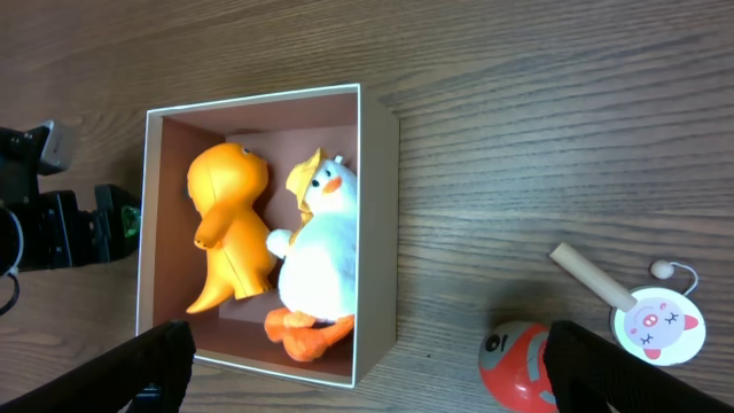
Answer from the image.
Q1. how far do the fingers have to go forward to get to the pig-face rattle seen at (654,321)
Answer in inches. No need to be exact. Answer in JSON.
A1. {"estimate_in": 5}

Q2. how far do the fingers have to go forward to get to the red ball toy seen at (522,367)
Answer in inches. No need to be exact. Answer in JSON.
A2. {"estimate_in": 4}

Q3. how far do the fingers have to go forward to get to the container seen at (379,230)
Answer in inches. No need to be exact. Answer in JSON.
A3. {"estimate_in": 7}

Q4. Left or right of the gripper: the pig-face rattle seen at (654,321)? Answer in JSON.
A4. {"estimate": "right"}

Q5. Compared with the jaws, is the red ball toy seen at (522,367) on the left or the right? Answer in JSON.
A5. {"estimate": "right"}

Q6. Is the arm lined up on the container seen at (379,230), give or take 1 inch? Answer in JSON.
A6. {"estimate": false}

